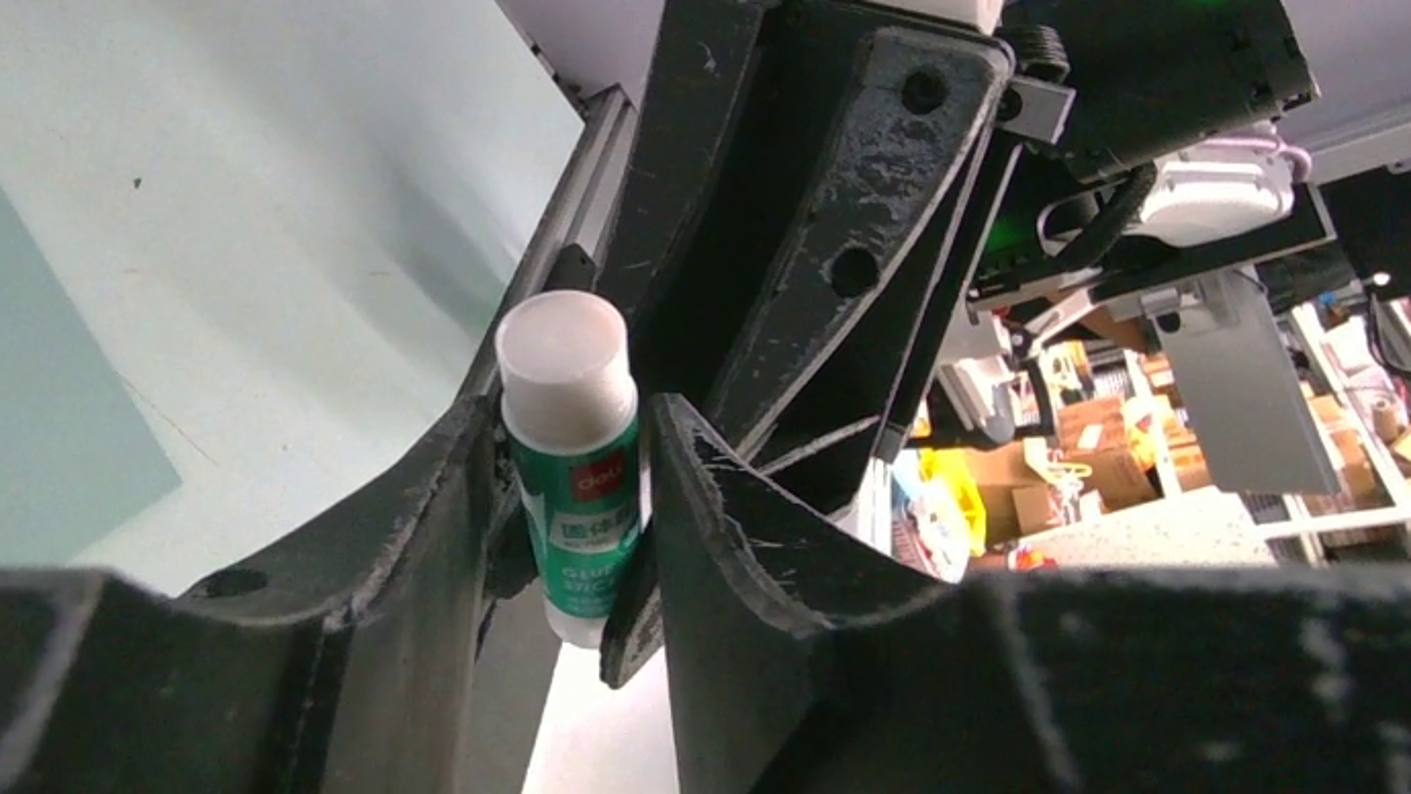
**Question:** Let's figure out how wide the green glue stick is. (in centimetres) Tell me briefly.
**Answer:** From the image, the width of the green glue stick is estimated at 1.7 centimeters.

**Question:** Depth to the green glue stick, please. (in centimetres) Tell me briefly.
**Answer:** The green glue stick is at a depth of 11.6 centimeters.

